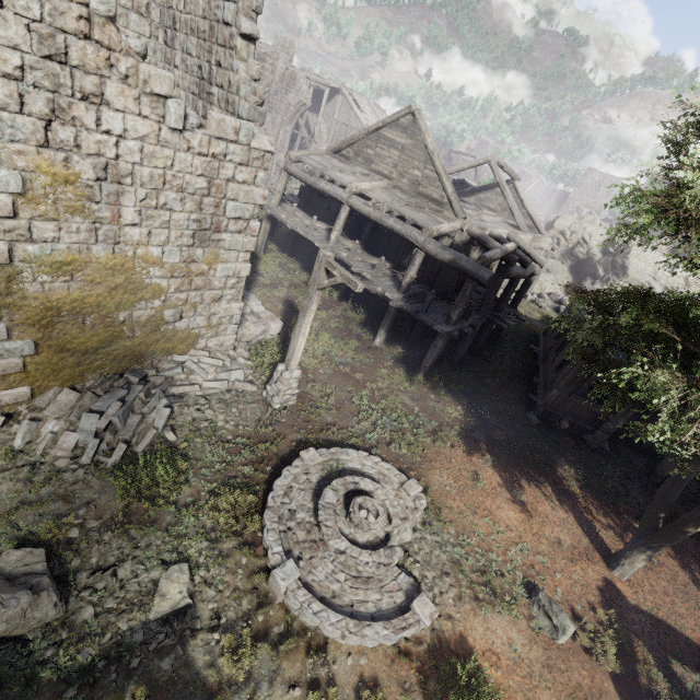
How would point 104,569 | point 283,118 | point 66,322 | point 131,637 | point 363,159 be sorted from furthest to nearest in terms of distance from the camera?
point 283,118
point 363,159
point 66,322
point 104,569
point 131,637

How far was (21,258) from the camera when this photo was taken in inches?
253

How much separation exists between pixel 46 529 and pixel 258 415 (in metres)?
4.87

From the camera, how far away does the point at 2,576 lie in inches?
212

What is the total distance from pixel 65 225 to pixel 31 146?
4.45ft

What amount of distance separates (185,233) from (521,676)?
11.5 metres

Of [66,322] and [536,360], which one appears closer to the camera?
[66,322]

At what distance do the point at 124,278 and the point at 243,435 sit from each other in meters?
4.70

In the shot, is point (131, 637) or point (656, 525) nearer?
point (131, 637)

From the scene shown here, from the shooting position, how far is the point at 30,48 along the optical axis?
16.7 feet

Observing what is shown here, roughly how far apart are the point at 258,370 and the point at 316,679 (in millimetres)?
7953

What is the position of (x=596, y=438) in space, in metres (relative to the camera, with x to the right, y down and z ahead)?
(9.49, 3.39, 13.46)

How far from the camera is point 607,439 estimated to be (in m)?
13.5

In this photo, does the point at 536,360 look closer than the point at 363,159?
No

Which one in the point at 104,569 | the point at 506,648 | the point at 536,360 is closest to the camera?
the point at 104,569

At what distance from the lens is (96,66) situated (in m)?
5.65

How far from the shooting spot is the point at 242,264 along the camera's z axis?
9.87 m

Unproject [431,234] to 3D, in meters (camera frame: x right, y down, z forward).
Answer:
(3.09, -4.38, 13.28)

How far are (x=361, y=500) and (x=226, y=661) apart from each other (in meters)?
3.41

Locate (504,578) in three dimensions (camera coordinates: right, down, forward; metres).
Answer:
(3.52, 5.19, 7.96)

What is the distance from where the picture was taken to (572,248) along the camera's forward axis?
105ft

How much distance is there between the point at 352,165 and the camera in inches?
677

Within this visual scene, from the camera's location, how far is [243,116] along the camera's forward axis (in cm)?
836
